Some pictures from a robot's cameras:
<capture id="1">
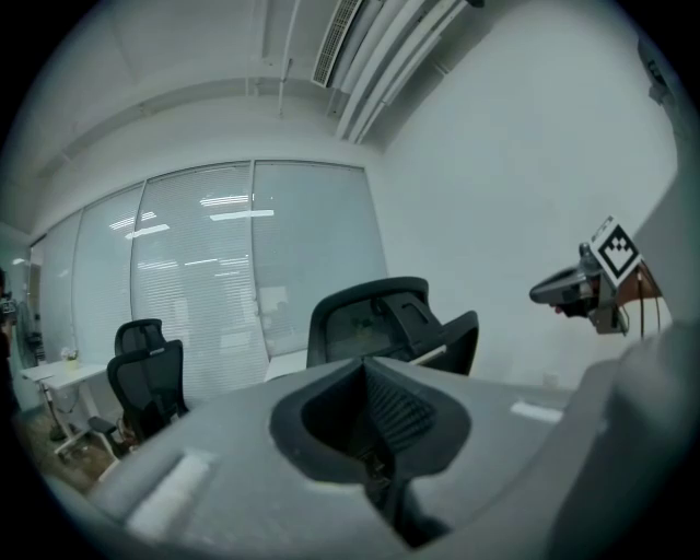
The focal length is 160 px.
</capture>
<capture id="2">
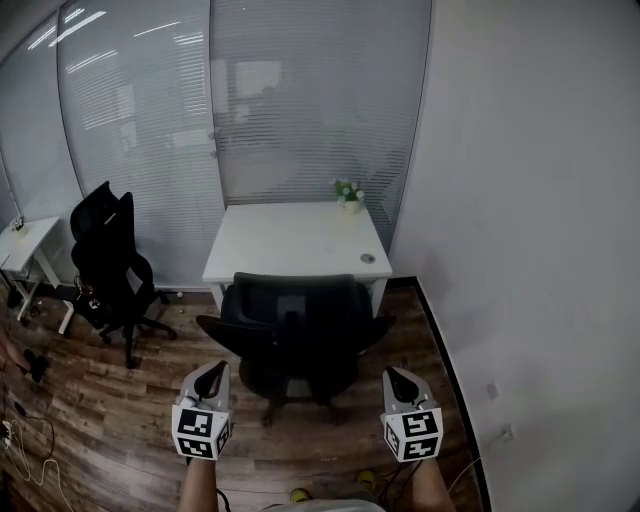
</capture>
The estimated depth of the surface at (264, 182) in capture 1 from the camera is 121 cm.
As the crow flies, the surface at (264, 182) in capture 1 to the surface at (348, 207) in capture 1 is 80 cm.
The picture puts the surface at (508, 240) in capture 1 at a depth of 78 cm.
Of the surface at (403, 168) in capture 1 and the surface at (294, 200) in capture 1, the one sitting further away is the surface at (403, 168) in capture 1.
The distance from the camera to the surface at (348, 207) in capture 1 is 148 cm.
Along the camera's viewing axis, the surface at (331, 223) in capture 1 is 140 cm out.
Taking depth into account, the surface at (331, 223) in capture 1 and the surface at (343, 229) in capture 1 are 12 cm apart.
